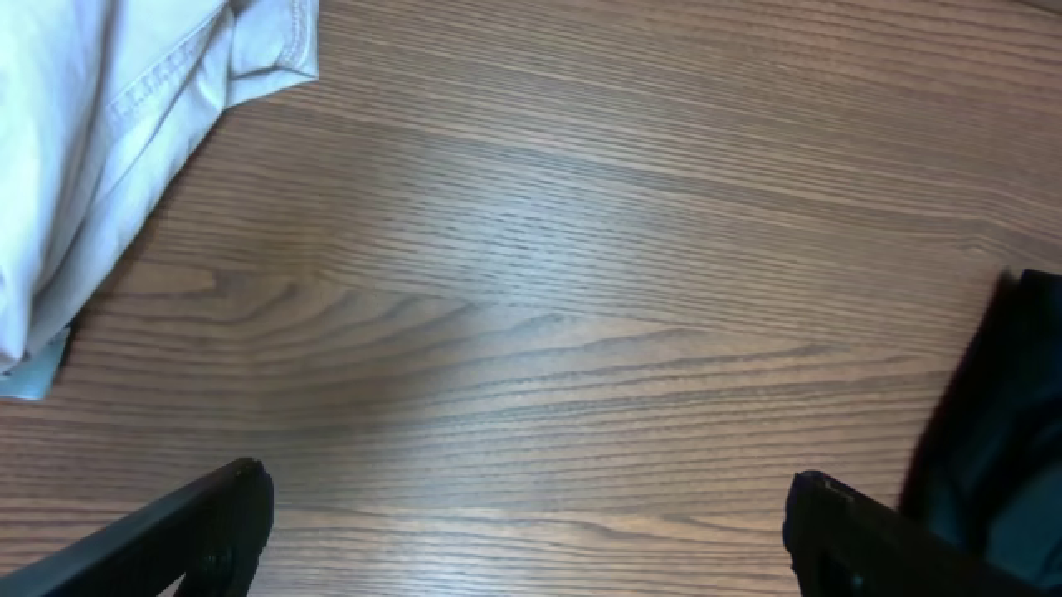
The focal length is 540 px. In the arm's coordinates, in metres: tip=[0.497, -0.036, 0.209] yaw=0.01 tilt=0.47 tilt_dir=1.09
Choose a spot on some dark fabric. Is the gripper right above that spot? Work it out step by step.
Dark fabric: at (983, 491)
Going straight down, the gripper lands at: (441, 341)
Offset right in the picture ≈ 0.367 m
Offset up in the picture ≈ -0.109 m
Picture right, in the arm's axes = (cos(yaw), sin(yaw)) = (cos(0.01), sin(0.01)) = (1.000, 0.010)
Picture up, in the arm's axes = (-sin(yaw), cos(yaw)) = (-0.010, 1.000)
Move = offset right × picture right + offset up × picture up = 0.367 × (1.000, 0.010) + (-0.109) × (-0.010, 1.000) = (0.368, -0.105) m
Target = tip + move = (0.497, -0.036) + (0.368, -0.105) = (0.865, -0.141) m
Distance to move = √(0.368² + (-0.105)²) = 0.383 m
Lined up (within 0.02 m)? 0.383 ≥ 0.02, so no
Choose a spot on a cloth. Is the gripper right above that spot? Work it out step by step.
Cloth: at (126, 72)
Going straight down, the gripper lands at: (441, 341)
Offset right in the picture ≈ -0.125 m
Offset up in the picture ≈ 0.115 m
Picture right, in the arm's axes = (cos(yaw), sin(yaw)) = (cos(0.01), sin(0.01)) = (1.000, 0.010)
Picture up, in the arm's axes = (-sin(yaw), cos(yaw)) = (-0.010, 1.000)
Move = offset right × picture right + offset up × picture up = -0.125 × (1.000, 0.010) + 0.115 × (-0.010, 1.000) = (-0.126, 0.114) m
Target = tip + move = (0.497, -0.036) + (-0.126, 0.114) = (0.371, 0.078) m
Distance to move = √((-0.126)² + 0.114²) = 0.170 m
Lined up (within 0.02 m)? 0.170 ≥ 0.02, so no
